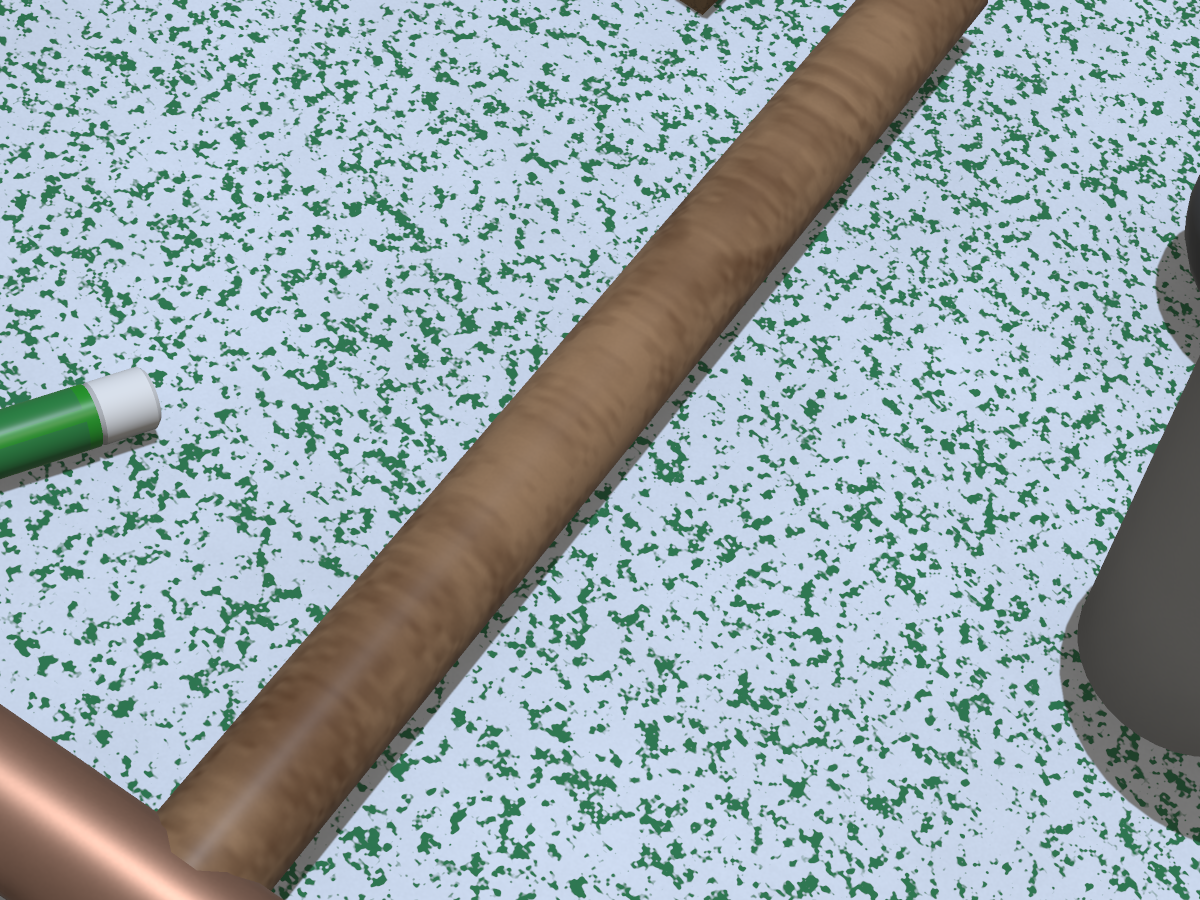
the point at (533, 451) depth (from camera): 50.4cm.
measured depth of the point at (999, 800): 50.9cm.
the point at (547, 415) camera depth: 50.9cm.
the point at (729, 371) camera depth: 55.6cm.
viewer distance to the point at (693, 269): 53.7cm.
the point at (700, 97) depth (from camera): 59.9cm.
